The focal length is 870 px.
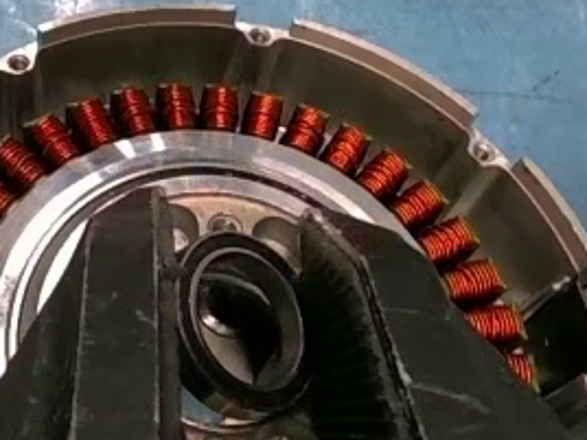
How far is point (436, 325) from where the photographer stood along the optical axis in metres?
0.076

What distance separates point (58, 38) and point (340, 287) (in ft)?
0.169

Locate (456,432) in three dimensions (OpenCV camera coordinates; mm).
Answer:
(11, 15, 66)

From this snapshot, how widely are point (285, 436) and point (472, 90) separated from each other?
9.7 cm

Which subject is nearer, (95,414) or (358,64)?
(95,414)

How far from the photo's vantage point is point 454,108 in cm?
12.0

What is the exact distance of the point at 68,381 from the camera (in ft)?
0.214

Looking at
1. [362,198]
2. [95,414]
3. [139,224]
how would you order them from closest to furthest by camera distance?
[95,414] < [139,224] < [362,198]

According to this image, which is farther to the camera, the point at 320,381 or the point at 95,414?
the point at 320,381

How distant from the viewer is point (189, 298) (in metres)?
0.092

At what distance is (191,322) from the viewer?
9.0 centimetres

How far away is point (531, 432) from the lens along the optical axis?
6.8 cm

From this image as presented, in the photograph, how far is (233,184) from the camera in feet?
0.353

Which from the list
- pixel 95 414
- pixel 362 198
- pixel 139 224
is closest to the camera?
pixel 95 414

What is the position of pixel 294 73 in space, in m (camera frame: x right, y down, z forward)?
(0.000, -0.020, 0.121)

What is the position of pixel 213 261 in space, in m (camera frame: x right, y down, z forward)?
(-0.009, 0.005, 0.096)

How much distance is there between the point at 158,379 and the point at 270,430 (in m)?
0.028

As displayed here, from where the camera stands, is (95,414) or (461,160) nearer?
(95,414)

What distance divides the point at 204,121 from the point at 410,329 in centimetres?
5.2

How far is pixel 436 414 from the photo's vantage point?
0.067m

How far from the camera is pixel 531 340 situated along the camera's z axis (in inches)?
4.51

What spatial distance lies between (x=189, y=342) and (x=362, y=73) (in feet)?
0.159
